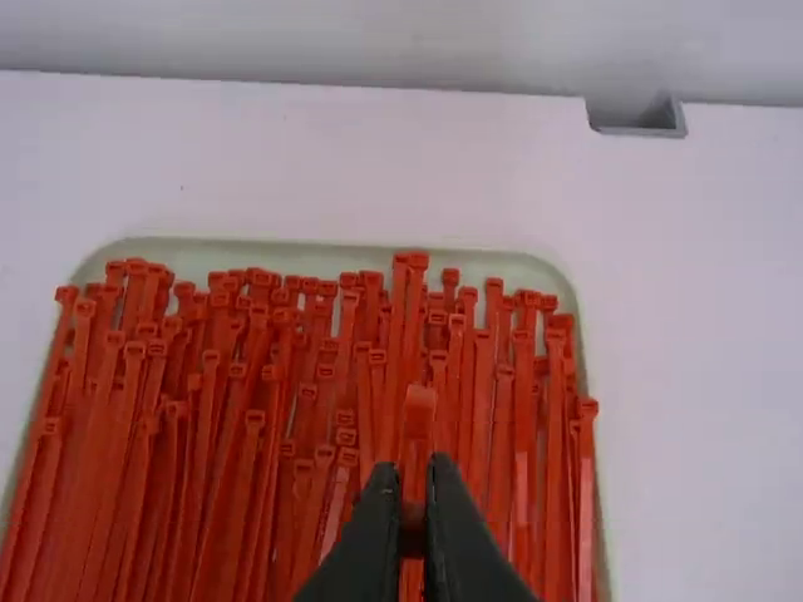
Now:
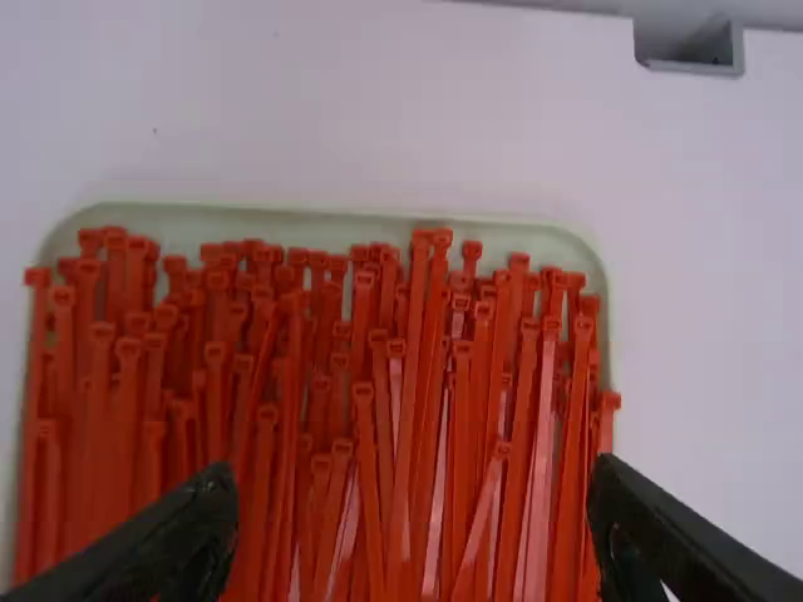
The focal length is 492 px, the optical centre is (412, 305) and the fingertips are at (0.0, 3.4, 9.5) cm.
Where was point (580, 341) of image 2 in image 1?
[553, 352]
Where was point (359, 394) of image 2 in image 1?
[343, 401]
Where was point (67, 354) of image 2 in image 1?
[81, 360]
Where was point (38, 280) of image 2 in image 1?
[66, 296]
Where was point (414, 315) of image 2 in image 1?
[394, 328]
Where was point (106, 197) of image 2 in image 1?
[133, 234]
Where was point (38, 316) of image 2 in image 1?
[61, 328]
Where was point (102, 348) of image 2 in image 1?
[111, 353]
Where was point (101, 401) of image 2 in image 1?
[103, 401]
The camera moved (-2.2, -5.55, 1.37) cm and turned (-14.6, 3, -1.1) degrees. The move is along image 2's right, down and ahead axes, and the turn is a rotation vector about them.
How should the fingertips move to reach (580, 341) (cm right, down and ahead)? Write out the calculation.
In image 1: (553, 352)
Lens distortion: small
Corrected for the turn = (553, 352) rotated by (14.6, -3, 1.1) degrees = (527, 228)
Shift in y = 228 - 341 = -113 px
Pixels from centre = 228 - 305 = -77 px
Depth = (focal length × move down - pixels from centre × move ahead) / shift = (492 × (-5.55) - (-77) × 1.37) / (-113) = (-2730.6 - (-105.49)) / (-113) = -2625.11 / (-113) = 23.2 cm
Right of the camera = (x - centre x) × depth / focal length = (580 - 412) × 23.2 / 492 = 7.9 cm
Down from the camera = (y - centre y) × depth / focal length = (341 - 305) × 23.2 / 492 = 1.7 cm
Offset = (right, down, depth) - fingertips = (7.9, 1.7, 23.2) - (0.0, 3.4, 9.5) = (7.9, -1.7, 13.7) cm
Between the fingers? no
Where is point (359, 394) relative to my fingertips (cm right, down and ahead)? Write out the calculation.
In image 1: (343, 401)
Lens distortion: small
Corrected for the turn = (343, 401) rotated by (14.6, -3, 1.1) degrees = (317, 273)
Shift in y = 273 - 394 = -121 px
Pixels from centre = 273 - 305 = -32 px
Depth = (focal length × move down - pixels from centre × move ahead) / shift = (492 × (-5.55) - (-32) × 1.37) / (-121) = (-2730.6 - (-43.84)) / (-121) = -2686.76 / (-121) = 22.2 cm
Right of the camera = (x - centre x) × depth / focal length = (359 - 412) × 22.2 / 492 = -2.4 cm
Down from the camera = (y - centre y) × depth / focal length = (394 - 305) × 22.2 / 492 = 4.0 cm
Offset = (right, down, depth) - fingertips = (-2.4, 4.0, 22.2) - (0.0, 3.4, 9.5) = (-2.4, 0.6, 12.7) cm
Between the fingers? no
